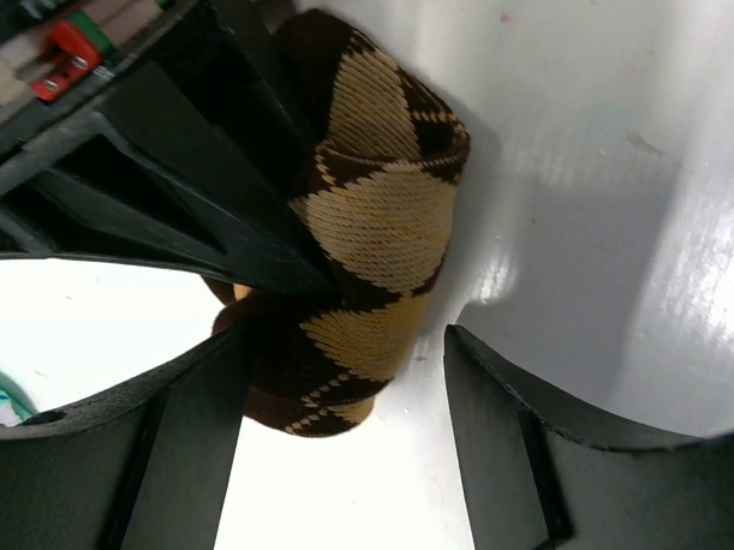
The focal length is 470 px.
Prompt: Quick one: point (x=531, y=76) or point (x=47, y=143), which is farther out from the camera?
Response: point (x=531, y=76)

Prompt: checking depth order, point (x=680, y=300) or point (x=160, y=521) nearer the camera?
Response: point (x=160, y=521)

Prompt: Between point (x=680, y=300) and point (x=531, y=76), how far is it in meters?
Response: 0.072

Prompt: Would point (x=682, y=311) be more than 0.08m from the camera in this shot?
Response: Yes.

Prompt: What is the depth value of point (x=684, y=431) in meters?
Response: 0.129

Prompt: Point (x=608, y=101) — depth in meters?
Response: 0.120

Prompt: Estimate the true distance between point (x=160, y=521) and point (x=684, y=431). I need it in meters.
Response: 0.133

